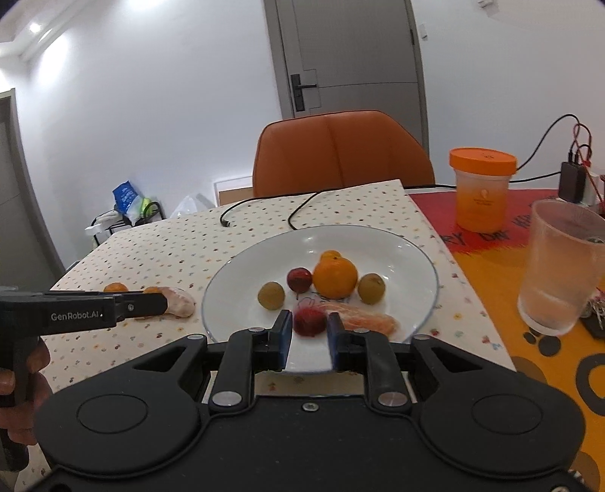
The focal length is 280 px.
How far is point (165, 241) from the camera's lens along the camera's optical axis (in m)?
0.479

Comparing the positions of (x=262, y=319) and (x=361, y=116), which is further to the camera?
(x=361, y=116)

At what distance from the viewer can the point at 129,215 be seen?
1660 millimetres

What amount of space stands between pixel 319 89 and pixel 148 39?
4.177 ft

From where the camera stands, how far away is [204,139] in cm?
164.4

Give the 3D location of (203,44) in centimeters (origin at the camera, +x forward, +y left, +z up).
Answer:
(133.5, 67.5, 128.6)

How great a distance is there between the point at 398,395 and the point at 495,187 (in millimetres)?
356

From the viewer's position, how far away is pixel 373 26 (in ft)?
4.147

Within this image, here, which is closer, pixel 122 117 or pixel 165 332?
pixel 165 332

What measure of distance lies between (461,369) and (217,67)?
6.194 feet

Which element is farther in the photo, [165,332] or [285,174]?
[285,174]

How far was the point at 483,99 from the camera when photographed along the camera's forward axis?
86.6cm

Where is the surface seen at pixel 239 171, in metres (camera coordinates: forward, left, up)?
(1.749, 0.468, 0.511)

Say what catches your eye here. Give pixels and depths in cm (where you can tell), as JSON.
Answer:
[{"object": "dark red fruit", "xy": [299, 279], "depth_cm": 27.4}, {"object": "small red fruit", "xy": [310, 322], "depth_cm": 13.1}, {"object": "frosted cup", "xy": [559, 265]}, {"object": "orange-lidded jar", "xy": [481, 189], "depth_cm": 31.8}, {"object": "plate", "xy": [420, 265], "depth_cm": 24.6}, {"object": "peeled citrus segment", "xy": [373, 321], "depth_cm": 20.7}]

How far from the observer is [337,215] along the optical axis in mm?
448

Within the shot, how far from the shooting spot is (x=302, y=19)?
1260 mm

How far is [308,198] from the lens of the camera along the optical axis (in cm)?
55.3

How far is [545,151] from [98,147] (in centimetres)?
263.1
